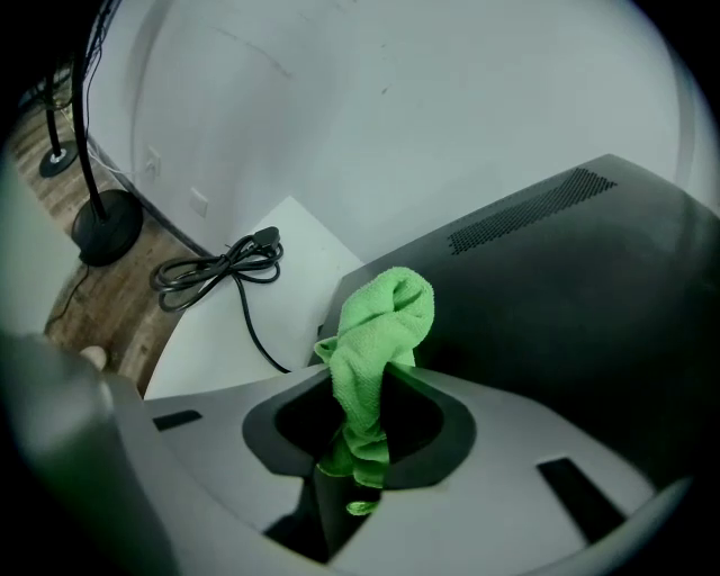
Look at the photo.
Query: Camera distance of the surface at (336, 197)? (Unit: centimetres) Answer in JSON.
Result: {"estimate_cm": 40.0}
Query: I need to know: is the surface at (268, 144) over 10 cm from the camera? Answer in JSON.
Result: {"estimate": true}
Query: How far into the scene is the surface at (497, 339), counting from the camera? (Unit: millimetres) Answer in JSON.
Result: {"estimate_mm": 89}
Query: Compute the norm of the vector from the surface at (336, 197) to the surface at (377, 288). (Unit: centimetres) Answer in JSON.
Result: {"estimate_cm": 37.5}
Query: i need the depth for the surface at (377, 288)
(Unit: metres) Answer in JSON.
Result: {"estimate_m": 0.108}
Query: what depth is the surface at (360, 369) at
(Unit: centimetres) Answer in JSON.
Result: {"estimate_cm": 9.0}
